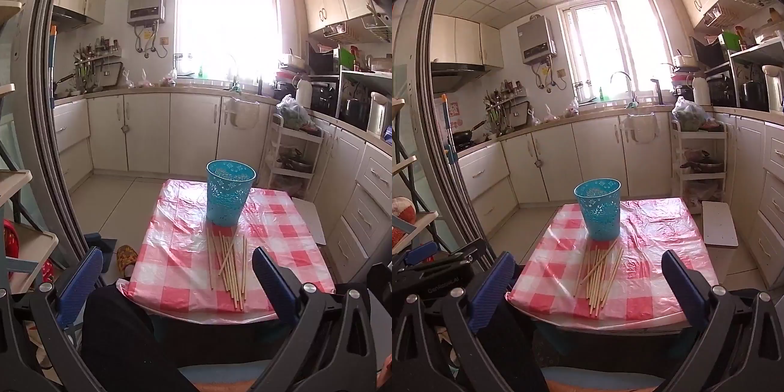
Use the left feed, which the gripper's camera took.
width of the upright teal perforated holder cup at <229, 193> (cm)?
approx. 11.4 cm
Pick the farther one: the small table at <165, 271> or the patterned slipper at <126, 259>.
the patterned slipper
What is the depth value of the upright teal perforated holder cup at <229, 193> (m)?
approx. 0.452 m
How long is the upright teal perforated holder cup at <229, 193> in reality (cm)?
approx. 19.5 cm
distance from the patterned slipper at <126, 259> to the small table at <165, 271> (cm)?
approx. 49.0 cm
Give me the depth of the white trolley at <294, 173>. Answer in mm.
approx. 1104 mm
